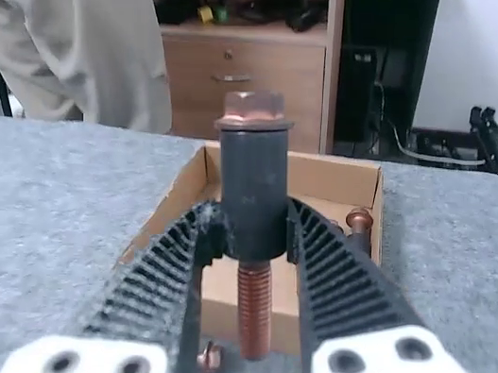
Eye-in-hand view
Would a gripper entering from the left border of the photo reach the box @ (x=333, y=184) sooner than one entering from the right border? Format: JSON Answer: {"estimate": "no"}
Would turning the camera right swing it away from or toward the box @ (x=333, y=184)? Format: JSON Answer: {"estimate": "toward"}
